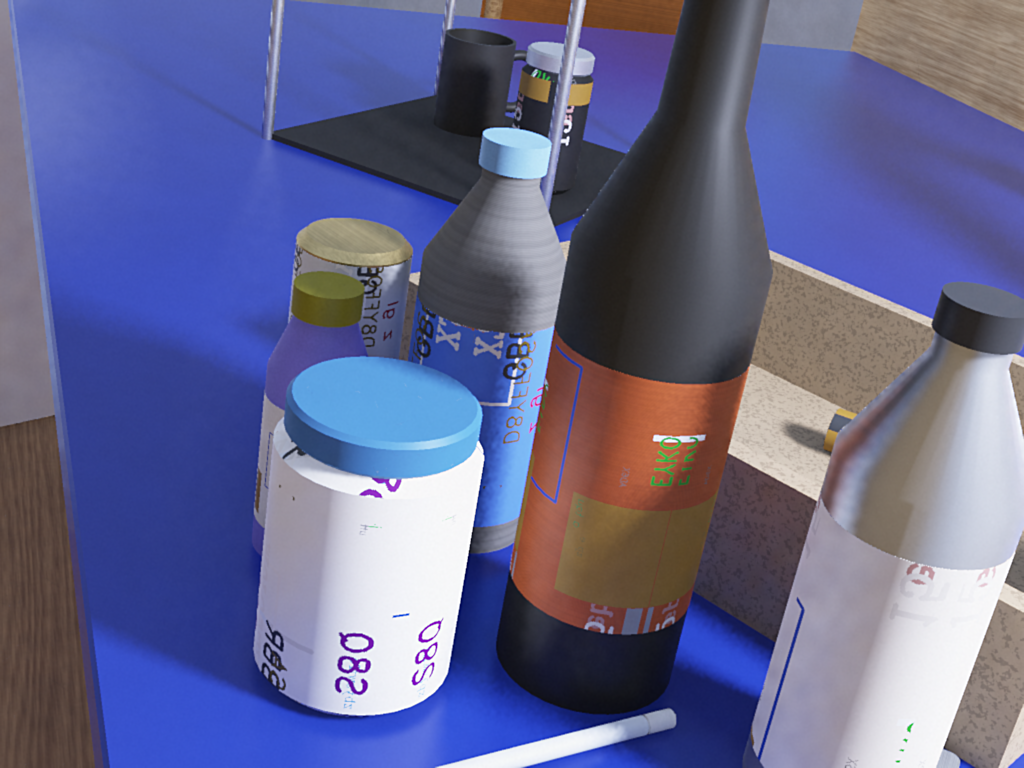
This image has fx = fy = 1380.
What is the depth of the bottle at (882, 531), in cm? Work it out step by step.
Physical size ~ 6.7 cm
Opposite edges: (814, 511), (1008, 568)
Size in the image = sqrt((1008 - 814)**2 + (568 - 511)**2) = 202 px
Depth = focal length * physical size / size in the image = 1380 * 6.7 / 202 = 45.8 cm
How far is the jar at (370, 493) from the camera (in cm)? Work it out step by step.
Physical size ~ 13.7 cm
Opposite edges: (334, 714), (393, 359)
Size in the image = sqrt((393 - 334)**2 + (714 - 359)**2) = 360 px
Depth = focal length * physical size / size in the image = 1380 * 13.7 / 360 = 52.5 cm
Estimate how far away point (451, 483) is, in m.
0.499
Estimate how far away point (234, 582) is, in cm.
60.1
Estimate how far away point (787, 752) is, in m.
0.509
